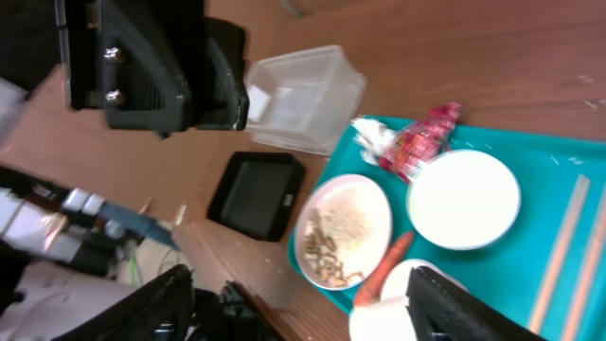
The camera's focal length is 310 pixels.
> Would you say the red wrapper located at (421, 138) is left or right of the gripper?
Right
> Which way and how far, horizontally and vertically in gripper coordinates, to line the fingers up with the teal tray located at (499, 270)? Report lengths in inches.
8.6in right, 6.7in down
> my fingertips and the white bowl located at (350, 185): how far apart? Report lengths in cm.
~43.6cm
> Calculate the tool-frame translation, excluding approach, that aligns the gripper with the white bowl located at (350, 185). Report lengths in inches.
3.3in right, 6.7in down
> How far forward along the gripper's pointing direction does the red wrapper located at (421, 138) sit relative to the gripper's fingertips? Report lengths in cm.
~35.9cm
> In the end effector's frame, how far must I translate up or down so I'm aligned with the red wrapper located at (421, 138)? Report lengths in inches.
3.0in down
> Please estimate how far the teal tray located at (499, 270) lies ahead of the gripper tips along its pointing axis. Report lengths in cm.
~18.9cm
